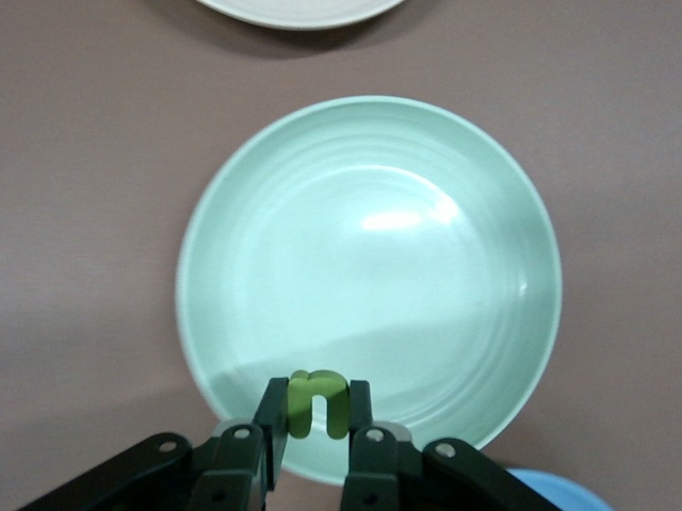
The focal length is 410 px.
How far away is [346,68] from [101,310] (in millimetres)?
187

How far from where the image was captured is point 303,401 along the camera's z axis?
0.468 feet

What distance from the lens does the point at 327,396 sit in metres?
0.142

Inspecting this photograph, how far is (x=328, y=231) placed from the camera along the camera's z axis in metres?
0.227

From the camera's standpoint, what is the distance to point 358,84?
0.763 ft

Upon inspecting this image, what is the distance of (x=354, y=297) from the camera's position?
0.753 feet

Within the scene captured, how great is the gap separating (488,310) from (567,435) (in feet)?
0.323

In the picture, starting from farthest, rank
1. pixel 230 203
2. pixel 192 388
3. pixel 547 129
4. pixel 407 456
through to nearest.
pixel 547 129
pixel 192 388
pixel 230 203
pixel 407 456

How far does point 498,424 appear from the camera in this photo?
227 millimetres

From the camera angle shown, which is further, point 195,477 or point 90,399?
point 90,399

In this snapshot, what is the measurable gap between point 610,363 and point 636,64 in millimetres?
189

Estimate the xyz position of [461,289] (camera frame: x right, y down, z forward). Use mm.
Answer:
(68, 17, 238)

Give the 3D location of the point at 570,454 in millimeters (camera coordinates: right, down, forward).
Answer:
(142, 122, 256)

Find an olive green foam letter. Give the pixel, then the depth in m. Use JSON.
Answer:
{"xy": [338, 404], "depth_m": 0.143}

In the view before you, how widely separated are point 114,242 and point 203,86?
9.5cm

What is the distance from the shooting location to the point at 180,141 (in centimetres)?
22.0

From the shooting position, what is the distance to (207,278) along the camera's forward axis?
20.3cm

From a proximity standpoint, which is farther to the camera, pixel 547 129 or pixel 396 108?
pixel 547 129
